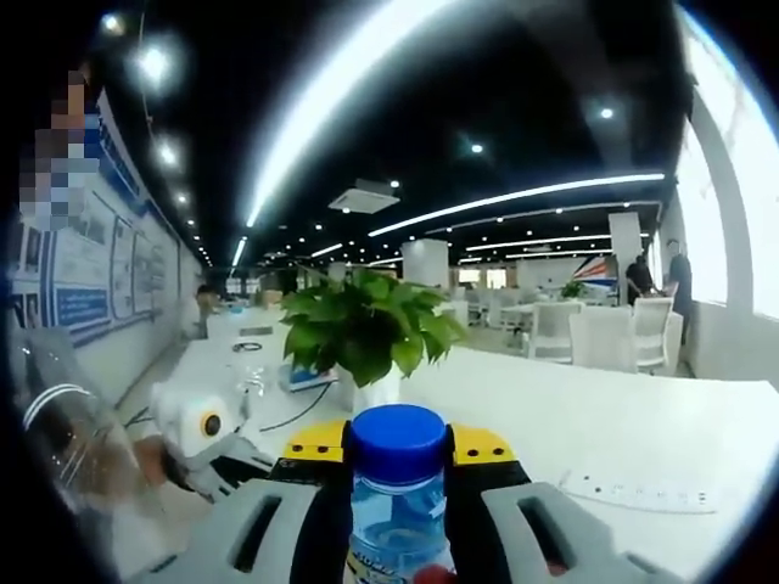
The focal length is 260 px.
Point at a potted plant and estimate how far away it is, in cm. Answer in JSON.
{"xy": [369, 325], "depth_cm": 44.1}
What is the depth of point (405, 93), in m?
1.81
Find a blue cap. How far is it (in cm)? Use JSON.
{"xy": [398, 438], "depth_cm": 8.4}
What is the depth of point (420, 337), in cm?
45.8
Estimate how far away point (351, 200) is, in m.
3.86
